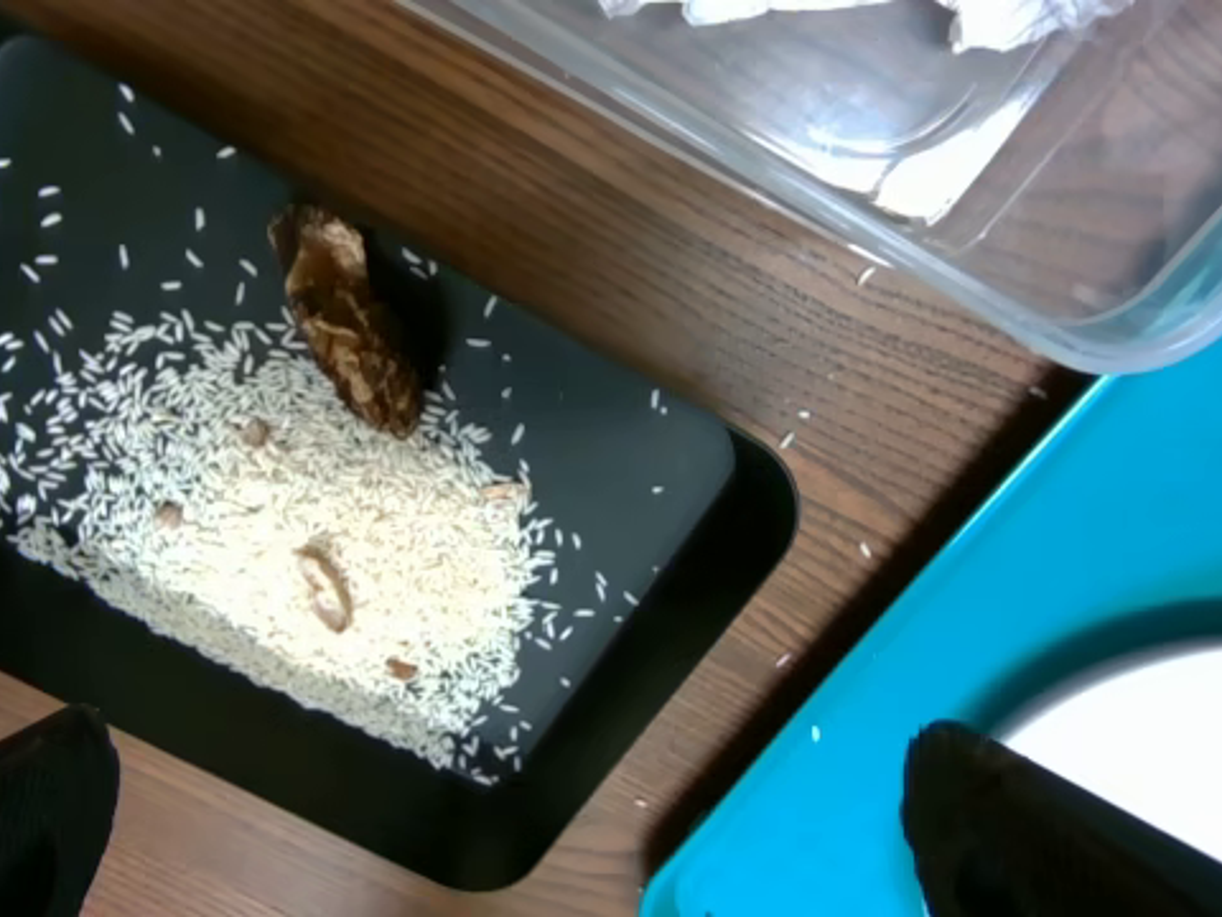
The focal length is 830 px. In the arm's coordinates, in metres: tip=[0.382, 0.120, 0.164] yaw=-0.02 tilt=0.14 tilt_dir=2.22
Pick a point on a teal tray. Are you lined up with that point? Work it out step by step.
Teal tray: pixel (1141, 543)
Spot straight below the gripper: (560, 383)
Offset right in the image ~ 0.181 m
Offset up in the image ~ -0.044 m
Image right, in the arm's axes = (cos(yaw), sin(yaw)) = (cos(-0.02), sin(-0.02)) = (1.000, -0.020)
Image up, in the arm's axes = (-sin(yaw), cos(yaw)) = (0.020, 1.000)
Move = offset right * image right + offset up * image up = 0.181 * (1.000, -0.020) + (-0.044) * (0.020, 1.000) = (0.180, -0.048) m
Goal = tip + move = (0.382, 0.120) + (0.180, -0.048) = (0.562, 0.072) m
Distance to move = sqrt(0.180**2 + (-0.048)**2) = 0.186 m
Lined up (within 0.02 m)? 0.186 >= 0.02, so no
